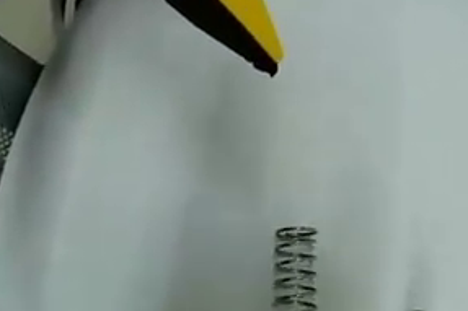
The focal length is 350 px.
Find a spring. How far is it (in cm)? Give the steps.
Position in the image: (294, 241)
Opposite edges: (274, 296), (315, 296)
Apparent span = 315 − 274 = 41 px
Physical span ≈ 1.5 cm
Depth = focal length × physical span / apparent span = 350 × 1.5 / 41 = 12.8 cm
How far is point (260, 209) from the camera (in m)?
0.132
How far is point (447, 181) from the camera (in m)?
0.137
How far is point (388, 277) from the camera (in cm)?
12.6
